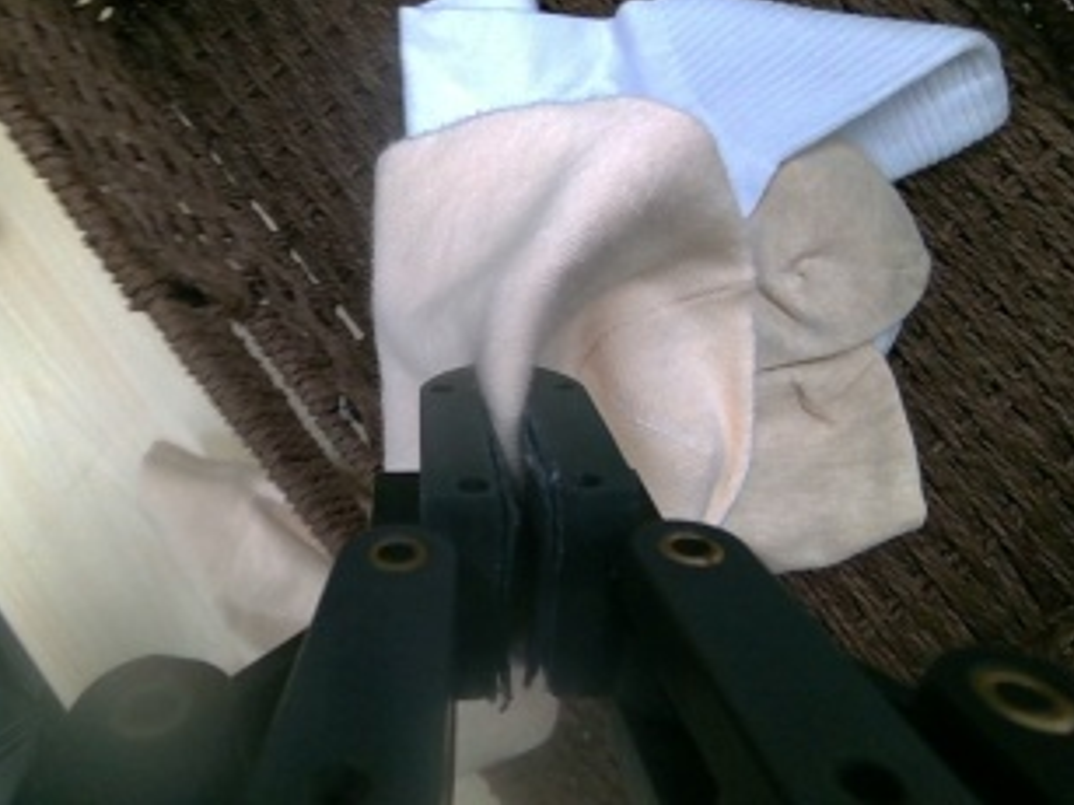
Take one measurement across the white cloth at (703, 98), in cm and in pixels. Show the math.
True size ≈ 18.7 cm
Edge pixels: (401, 54), (976, 138)
Size in pixels = √((976 − 401)² + (138 − 54)²) = 581 px
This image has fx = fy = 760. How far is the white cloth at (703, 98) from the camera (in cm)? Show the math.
Depth = focal length × true size ÷ size in pixels = 760 × 18.7 ÷ 581 = 24.5 cm
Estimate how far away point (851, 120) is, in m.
0.226
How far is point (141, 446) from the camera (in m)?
0.307
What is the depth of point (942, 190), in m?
0.247
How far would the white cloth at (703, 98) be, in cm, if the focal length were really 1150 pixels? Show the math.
Depth = focal length × true size ÷ size in pixels = 1150 × 18.7 ÷ 581 = 37.0 cm
